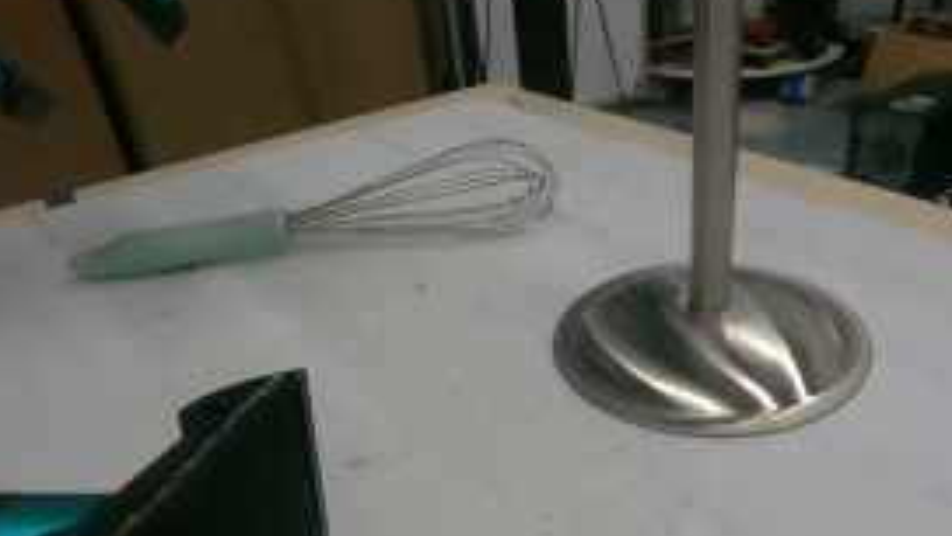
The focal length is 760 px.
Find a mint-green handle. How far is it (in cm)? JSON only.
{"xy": [236, 236], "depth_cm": 45.9}
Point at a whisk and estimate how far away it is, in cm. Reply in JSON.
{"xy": [474, 190], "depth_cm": 53.8}
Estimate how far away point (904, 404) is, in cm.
31.6
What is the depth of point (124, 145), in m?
1.804
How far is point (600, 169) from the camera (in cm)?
56.0
